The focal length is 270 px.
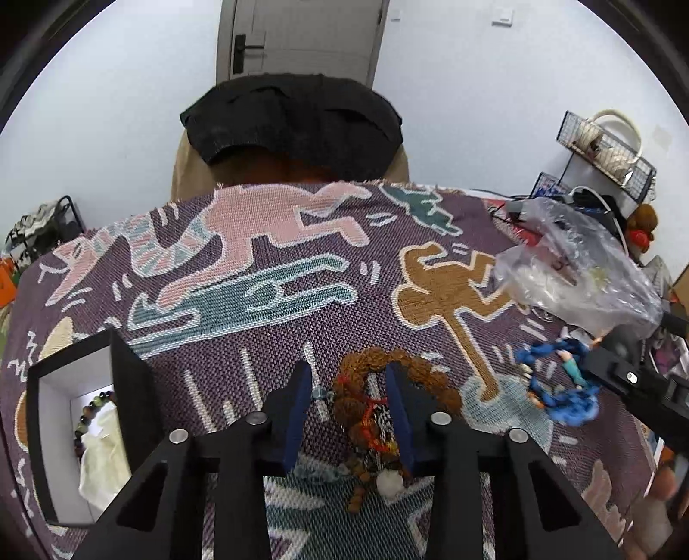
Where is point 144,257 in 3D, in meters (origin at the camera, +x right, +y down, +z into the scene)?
(-0.228, -0.048, 0.233)

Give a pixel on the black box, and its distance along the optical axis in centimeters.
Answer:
[128, 387], 10.9 centimeters

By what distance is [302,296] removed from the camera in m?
0.231

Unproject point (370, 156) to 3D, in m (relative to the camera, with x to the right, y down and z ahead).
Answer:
(0.050, -0.293, 0.487)

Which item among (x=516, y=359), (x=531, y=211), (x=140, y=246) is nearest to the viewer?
(x=516, y=359)

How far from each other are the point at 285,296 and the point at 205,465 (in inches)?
6.95

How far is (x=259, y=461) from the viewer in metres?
0.062

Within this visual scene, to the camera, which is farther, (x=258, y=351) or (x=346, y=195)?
(x=346, y=195)

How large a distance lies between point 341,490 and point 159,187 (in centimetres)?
169.8

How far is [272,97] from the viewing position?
391 mm

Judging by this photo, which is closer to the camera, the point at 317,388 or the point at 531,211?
the point at 317,388

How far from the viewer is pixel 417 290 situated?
0.255 meters

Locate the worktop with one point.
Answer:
(275, 301)

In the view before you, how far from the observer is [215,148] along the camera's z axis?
358mm

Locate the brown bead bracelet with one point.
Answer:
[379,366]

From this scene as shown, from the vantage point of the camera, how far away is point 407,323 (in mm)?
227

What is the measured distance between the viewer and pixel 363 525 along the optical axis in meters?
0.120

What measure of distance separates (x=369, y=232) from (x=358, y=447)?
0.772 feet

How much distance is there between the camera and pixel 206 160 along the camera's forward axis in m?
0.369

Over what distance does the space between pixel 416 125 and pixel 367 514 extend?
1352mm
